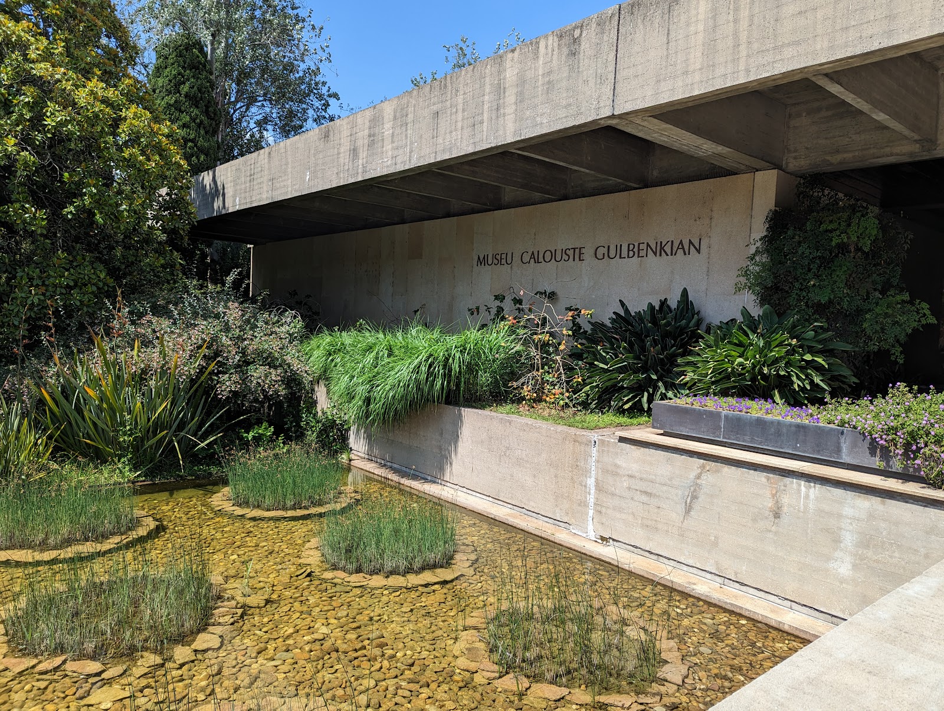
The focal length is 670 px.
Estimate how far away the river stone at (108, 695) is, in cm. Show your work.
Endpoints: (81, 701), (130, 693)
True size ~ 21.8 cm
Size in pixels = sqrt((130 - 81)**2 + (701 - 693)**2) = 50 px
Distance from the camera = focal length * true size / size in pixels = 670 * 21.8 / 50 = 292.1 cm
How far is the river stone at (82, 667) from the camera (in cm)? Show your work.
Endpoints: (63, 668), (105, 668)
True size ~ 19.9 cm
Size in pixels = 105 - 63 = 42 px
Distance from the camera = focal length * true size / size in pixels = 670 * 19.9 / 42 = 317.5 cm
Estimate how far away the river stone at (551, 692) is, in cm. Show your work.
Endpoints: (530, 686), (568, 694)
True size ~ 18.1 cm
Size in pixels = sqrt((568 - 530)**2 + (694 - 686)**2) = 39 px
Distance from the camera = focal length * true size / size in pixels = 670 * 18.1 / 39 = 310.9 cm
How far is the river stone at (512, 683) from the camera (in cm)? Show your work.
Endpoints: (493, 681), (529, 687)
True size ~ 16.9 cm
Size in pixels = sqrt((529 - 493)**2 + (687 - 681)**2) = 36 px
Distance from the camera = focal length * true size / size in pixels = 670 * 16.9 / 36 = 314.5 cm
